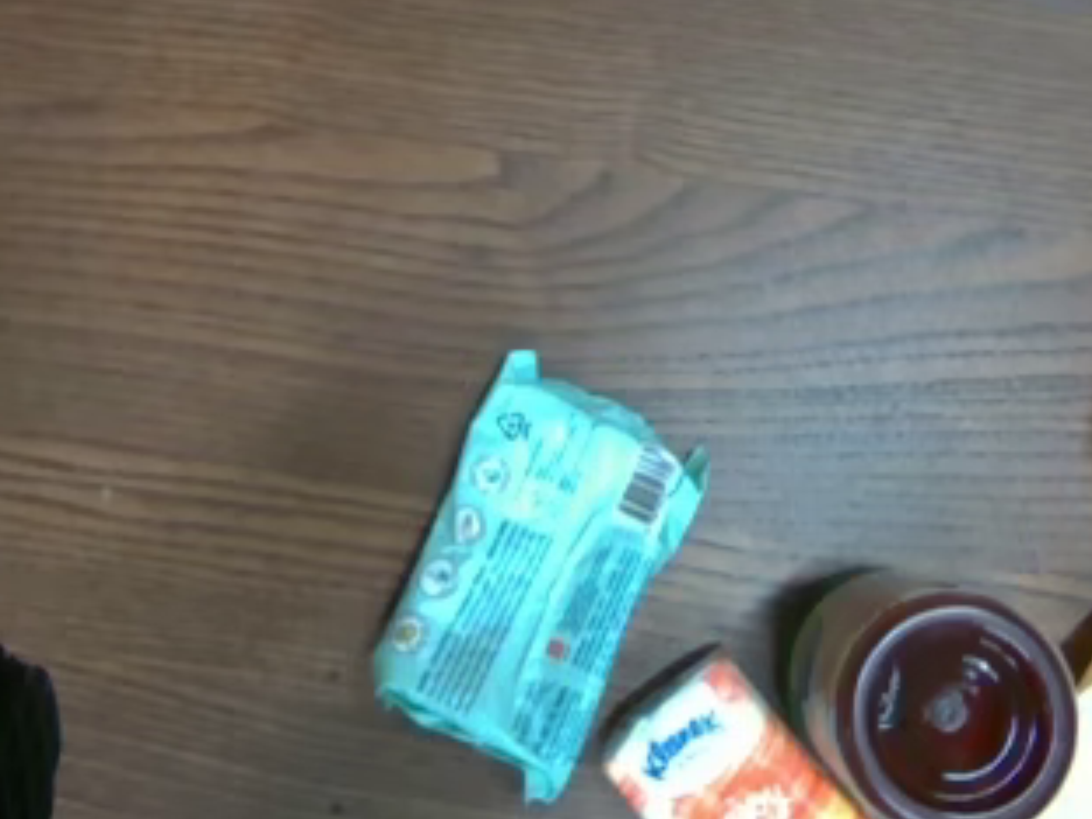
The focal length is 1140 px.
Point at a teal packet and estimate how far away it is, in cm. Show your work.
Pixel: (565, 512)
Endpoints: (456, 735), (613, 403)
Size in the image = sqrt((613 - 456)**2 + (735 - 403)**2) = 367 px
Actual size ~ 11.4 cm
Depth = focal length * actual size / size in the image = 1140 * 11.4 / 367 = 35.4 cm
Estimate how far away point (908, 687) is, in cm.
29.7
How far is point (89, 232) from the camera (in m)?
0.403
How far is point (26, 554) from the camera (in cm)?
38.5
